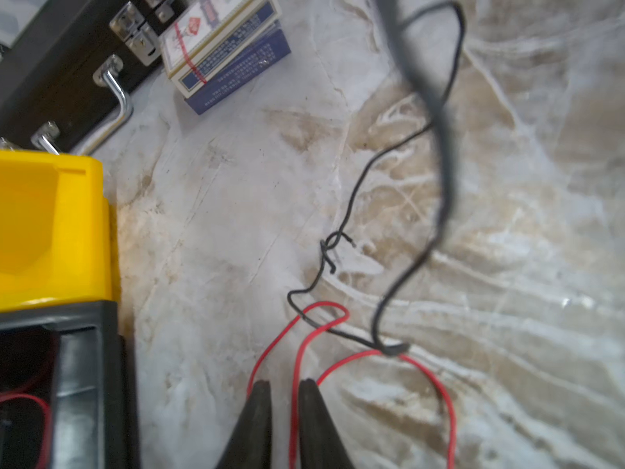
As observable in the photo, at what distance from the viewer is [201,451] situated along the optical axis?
122mm

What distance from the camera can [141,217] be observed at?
200mm

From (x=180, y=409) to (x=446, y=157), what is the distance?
0.182 m

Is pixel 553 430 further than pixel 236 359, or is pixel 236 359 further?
pixel 236 359

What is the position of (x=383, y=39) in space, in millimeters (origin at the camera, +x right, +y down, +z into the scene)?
(43, -114, 173)

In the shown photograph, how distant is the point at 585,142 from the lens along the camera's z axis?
0.117 m

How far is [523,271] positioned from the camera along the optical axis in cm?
10.8

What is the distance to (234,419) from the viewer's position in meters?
0.122

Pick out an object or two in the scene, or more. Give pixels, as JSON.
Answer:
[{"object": "red cable", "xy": [322, 304]}]

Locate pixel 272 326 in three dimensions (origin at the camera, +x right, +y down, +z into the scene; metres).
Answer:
(-0.021, 0.045, 0.132)

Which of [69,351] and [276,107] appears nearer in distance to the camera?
[69,351]

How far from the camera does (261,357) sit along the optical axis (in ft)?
0.421

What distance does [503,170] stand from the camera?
12.3 centimetres

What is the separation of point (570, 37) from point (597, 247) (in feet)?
0.305

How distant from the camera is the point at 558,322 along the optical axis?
10.0 centimetres

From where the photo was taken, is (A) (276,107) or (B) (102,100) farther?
(B) (102,100)

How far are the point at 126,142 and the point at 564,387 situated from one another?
338 millimetres

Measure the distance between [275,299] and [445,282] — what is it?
7.9cm
